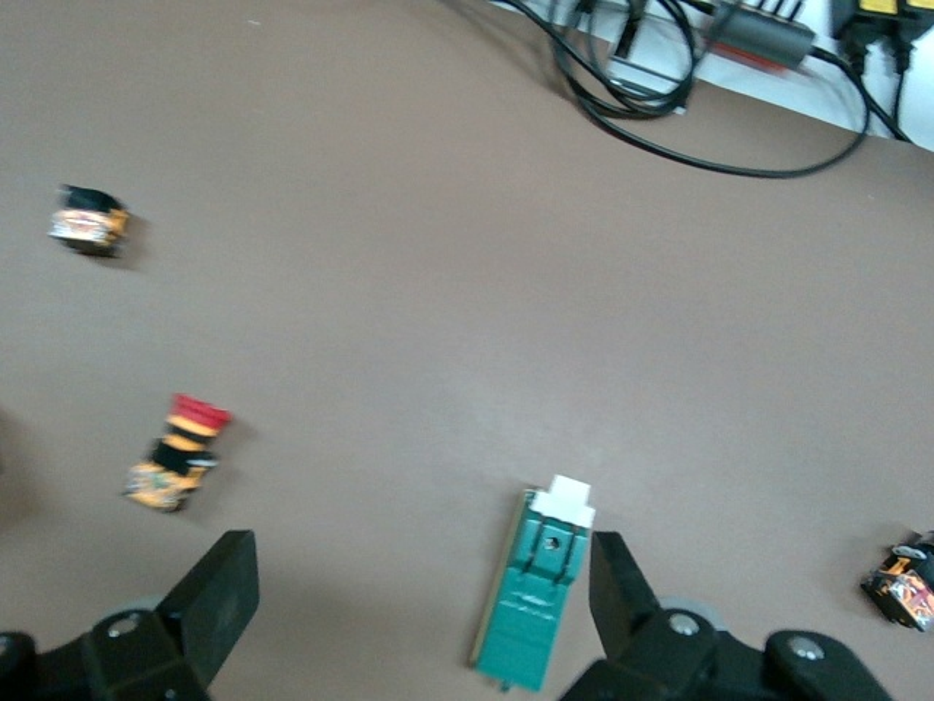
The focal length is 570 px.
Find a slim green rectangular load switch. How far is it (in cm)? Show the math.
Location: (552, 525)
Opposite edges: (500, 572), (567, 594)
Size in pixels = √((567 − 500)² + (594 − 572)²) = 71 px
Real size ≈ 4.4 cm
Depth = focal length × real size ÷ size in pixels = 570 × 4.4 ÷ 71 = 35.3 cm
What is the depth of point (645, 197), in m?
0.470
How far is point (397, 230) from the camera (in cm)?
44.9
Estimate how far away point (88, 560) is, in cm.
37.6
